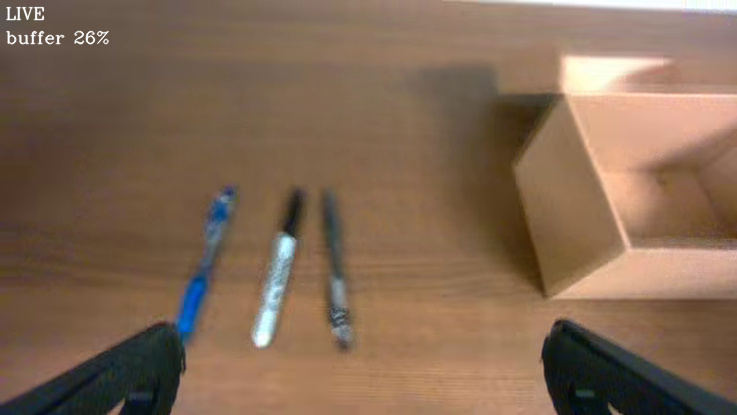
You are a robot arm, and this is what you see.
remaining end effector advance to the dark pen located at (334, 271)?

17.9 centimetres

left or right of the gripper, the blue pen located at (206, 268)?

left

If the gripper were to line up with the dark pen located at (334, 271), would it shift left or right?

left

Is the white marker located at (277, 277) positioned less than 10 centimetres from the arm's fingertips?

no

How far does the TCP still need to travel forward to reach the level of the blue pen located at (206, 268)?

17.6 centimetres

